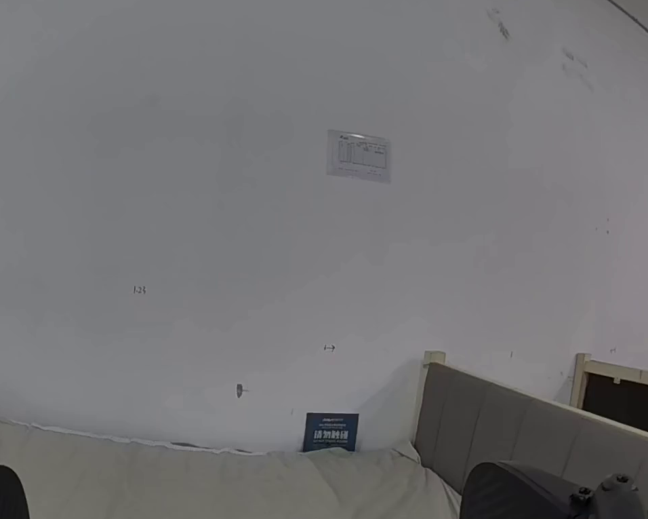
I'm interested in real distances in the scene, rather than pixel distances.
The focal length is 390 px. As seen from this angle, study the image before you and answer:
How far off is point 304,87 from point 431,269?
764 mm

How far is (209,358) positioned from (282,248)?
1.361ft

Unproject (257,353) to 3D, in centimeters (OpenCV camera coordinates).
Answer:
(-20.3, 29.3, 115.7)

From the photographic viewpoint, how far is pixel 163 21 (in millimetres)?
1164

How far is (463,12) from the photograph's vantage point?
1.484 metres

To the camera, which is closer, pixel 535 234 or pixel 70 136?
pixel 70 136

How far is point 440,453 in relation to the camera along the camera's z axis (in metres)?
0.966

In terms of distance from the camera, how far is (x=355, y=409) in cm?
121.7

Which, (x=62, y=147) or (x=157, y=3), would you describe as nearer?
(x=62, y=147)

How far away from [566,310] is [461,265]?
60.0 cm

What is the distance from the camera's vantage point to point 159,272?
110.4 cm

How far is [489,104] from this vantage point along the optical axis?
1456 mm

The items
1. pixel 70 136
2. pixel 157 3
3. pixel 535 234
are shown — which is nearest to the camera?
pixel 70 136

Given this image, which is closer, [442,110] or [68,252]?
[68,252]

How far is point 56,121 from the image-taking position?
1.048 meters

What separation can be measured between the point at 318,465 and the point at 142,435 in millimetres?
564

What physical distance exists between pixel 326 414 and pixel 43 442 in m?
0.874

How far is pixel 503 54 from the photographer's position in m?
1.512

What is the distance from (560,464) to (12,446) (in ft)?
4.103

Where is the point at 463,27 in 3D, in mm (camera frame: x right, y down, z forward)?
(664, -1018, 1472)

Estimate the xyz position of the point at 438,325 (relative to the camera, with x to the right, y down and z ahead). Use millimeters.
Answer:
(408, 224, 1314)

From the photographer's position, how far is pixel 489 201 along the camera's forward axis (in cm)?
140.8

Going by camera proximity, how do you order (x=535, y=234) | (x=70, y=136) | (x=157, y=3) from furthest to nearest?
(x=535, y=234) > (x=157, y=3) > (x=70, y=136)
